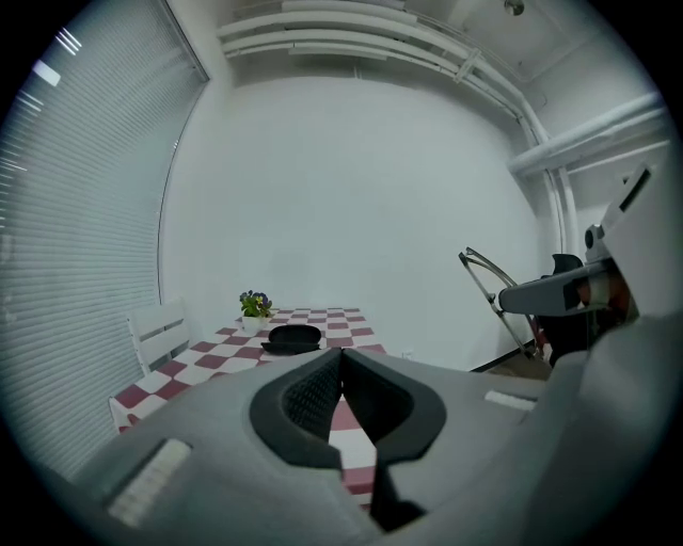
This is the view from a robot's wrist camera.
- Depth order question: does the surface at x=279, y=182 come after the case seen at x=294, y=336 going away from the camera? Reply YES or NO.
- YES
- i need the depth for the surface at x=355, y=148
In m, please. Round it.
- Estimated at 0.87 m.
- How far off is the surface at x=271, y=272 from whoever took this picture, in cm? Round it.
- Around 86 cm.
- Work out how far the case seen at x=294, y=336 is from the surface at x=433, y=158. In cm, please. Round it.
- roughly 137 cm
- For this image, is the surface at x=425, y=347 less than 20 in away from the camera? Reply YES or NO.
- NO
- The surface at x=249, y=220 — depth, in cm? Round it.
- Its depth is about 83 cm.
